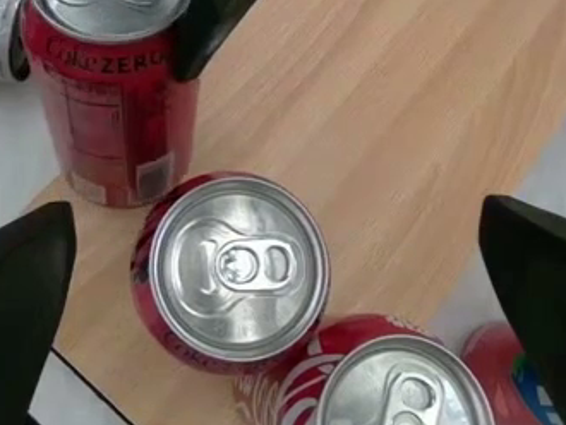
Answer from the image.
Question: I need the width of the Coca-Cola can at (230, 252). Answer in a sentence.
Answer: The Coca-Cola can at (230, 252) is roughly 6.1 cm across.

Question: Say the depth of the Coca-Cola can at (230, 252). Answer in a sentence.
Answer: From where the picture was taken, the Coca-Cola can at (230, 252) is about 17.0 cm away.

